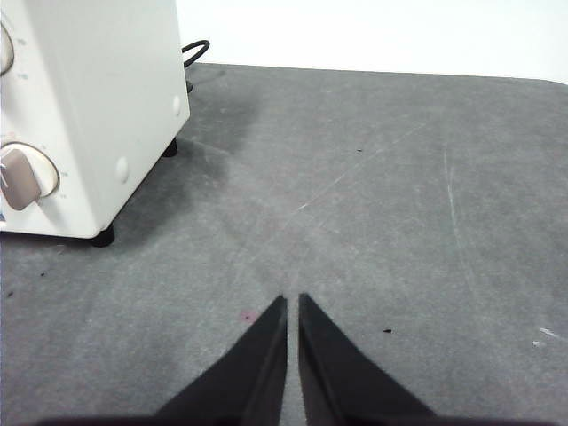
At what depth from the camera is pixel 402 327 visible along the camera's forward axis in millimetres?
254

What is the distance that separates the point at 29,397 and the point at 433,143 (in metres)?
0.436

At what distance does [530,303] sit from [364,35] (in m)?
0.492

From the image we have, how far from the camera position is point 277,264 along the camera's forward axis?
0.974 feet

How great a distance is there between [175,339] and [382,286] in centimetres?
14.2

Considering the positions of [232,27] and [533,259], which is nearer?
[533,259]

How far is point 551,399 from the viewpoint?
217 mm

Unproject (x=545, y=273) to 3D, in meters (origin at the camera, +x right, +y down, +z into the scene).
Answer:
(0.187, 0.046, 0.296)

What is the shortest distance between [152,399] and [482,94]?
601 millimetres

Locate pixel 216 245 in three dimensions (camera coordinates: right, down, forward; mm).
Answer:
(-58, 26, 311)

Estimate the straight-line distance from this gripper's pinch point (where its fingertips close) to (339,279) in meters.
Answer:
0.167

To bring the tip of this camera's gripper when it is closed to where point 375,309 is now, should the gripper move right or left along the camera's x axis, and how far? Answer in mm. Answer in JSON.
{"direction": "right", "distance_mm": 55}

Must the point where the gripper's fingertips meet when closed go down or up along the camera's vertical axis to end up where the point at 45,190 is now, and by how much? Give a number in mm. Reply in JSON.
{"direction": "up", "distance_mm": 43}

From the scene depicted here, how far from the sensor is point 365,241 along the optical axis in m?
0.320

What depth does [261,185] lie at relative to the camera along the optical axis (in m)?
0.383

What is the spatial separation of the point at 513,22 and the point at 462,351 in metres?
0.556

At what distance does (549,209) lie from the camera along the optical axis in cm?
36.4

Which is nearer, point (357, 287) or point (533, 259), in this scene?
point (357, 287)

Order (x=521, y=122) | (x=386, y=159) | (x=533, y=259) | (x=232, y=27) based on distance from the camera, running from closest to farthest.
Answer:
(x=533, y=259)
(x=386, y=159)
(x=521, y=122)
(x=232, y=27)

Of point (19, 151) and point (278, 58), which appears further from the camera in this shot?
point (278, 58)

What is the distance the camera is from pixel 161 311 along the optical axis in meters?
0.258

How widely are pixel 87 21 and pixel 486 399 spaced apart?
1.005ft

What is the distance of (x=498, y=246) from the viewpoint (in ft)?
1.050

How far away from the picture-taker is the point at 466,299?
0.899ft

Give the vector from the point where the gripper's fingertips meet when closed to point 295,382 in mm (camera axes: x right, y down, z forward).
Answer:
(1, 64, 97)

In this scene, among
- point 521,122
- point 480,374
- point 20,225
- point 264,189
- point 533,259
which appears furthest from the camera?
point 521,122

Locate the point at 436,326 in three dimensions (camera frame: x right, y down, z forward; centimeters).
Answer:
(9.2, 7.3, 25.5)
